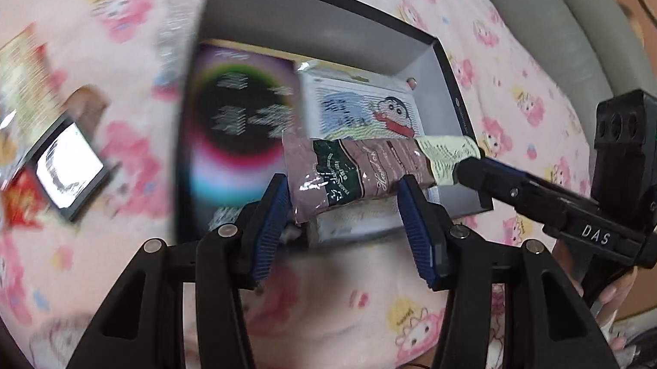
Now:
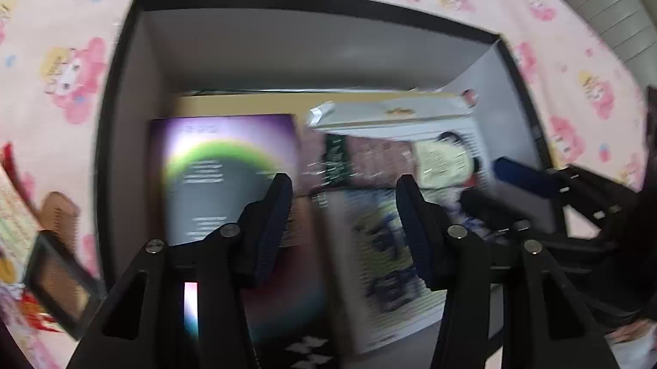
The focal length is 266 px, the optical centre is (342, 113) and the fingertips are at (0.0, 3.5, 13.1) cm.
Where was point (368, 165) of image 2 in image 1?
[337, 103]
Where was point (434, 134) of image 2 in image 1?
[382, 96]
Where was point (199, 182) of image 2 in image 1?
[228, 86]
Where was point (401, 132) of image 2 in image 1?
[359, 89]
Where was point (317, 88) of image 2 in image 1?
[301, 54]
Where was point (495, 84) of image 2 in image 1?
[431, 74]
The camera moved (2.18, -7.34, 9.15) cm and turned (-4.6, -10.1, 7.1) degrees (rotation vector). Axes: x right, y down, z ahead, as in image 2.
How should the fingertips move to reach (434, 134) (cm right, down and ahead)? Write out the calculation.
Same point in image 1: (382, 96)
Lens distortion: small
Without the rotation = (382, 96) rotated by (4.6, 10.1, -7.1) degrees = (428, 65)
Shift in y = 65 - 134 = -69 px
Pixels from centre = 65 - 113 = -48 px
Depth = (focal length * move down - pixels from centre * move ahead) / shift = (266 * (-7.34) - (-48) * 9.15) / (-69) = (-1952.44 - (-439.2)) / (-69) = -1513.24 / (-69) = 21.9 cm
Right of the camera ≈ 7.9 cm
Down from the camera ≈ 1.8 cm
From the fingertips = (right, down, depth) - fingertips = (7.9, 1.8, 21.9) - (0.0, 3.5, 13.1) = (7.9, -1.7, 8.8) cm
Between the fingers? no
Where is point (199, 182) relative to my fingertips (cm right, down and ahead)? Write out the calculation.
Same point in image 1: (228, 86)
Lens distortion: too large to triangulate
Depth by eye ≈ 14.0 cm
Right of the camera ≈ -8.6 cm
Down from the camera ≈ 4.2 cm
From the fingertips = (right, down, depth) - fingertips = (-8.6, 4.2, 14.0) - (0.0, 3.5, 13.1) = (-8.6, 0.7, 0.9) cm
Between the fingers? no
